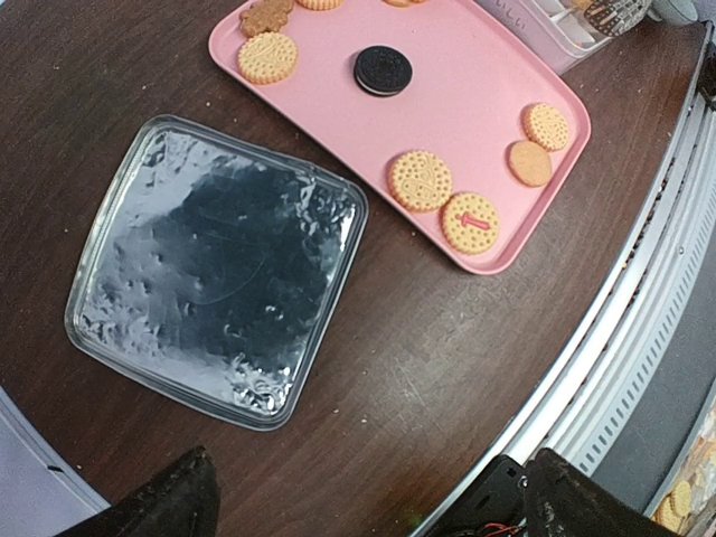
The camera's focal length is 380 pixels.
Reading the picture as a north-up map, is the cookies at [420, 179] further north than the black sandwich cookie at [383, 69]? no
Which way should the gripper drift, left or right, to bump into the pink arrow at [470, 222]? right
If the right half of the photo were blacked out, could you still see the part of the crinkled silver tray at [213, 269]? yes
